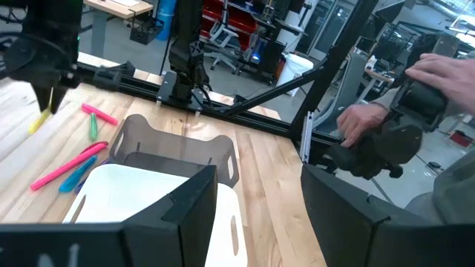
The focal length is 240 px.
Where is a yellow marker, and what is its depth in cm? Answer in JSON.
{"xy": [37, 124], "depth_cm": 35.4}
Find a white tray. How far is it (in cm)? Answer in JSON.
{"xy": [122, 188], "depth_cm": 33.6}
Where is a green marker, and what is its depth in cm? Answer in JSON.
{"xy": [93, 130], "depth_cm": 46.6}
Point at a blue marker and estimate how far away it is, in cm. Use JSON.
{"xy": [71, 182], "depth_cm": 35.6}
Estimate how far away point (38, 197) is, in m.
0.33
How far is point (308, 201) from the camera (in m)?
0.10
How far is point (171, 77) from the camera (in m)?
0.71
